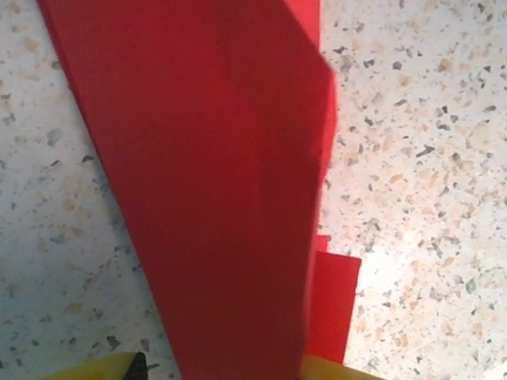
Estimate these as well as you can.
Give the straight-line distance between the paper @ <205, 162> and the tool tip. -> It's 45 millimetres.
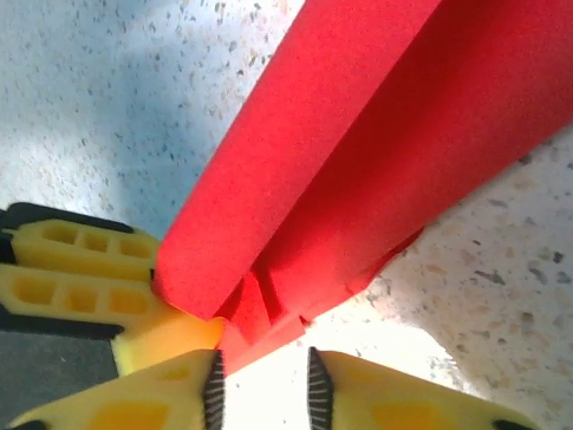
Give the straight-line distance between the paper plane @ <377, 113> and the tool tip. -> It's 55 millimetres.
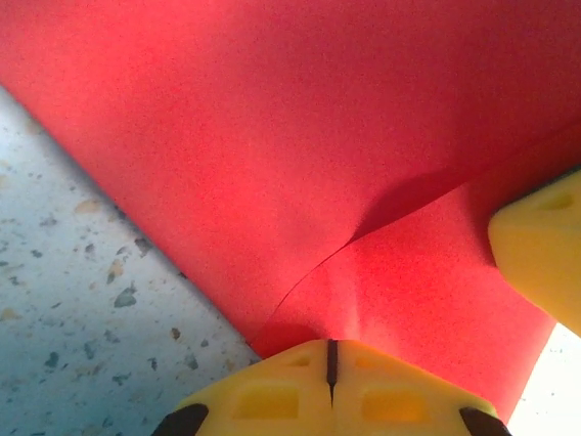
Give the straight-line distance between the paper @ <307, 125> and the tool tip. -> It's 54 millimetres.
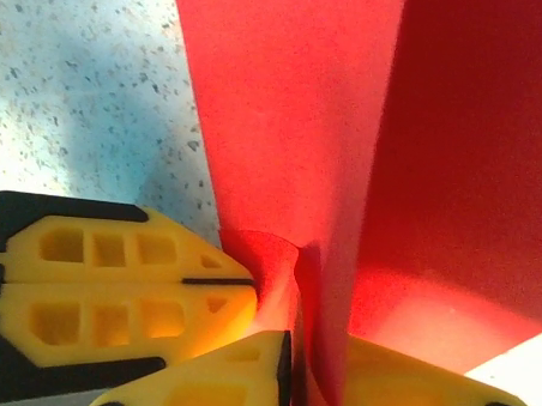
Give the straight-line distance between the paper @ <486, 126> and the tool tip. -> It's 57 millimetres.
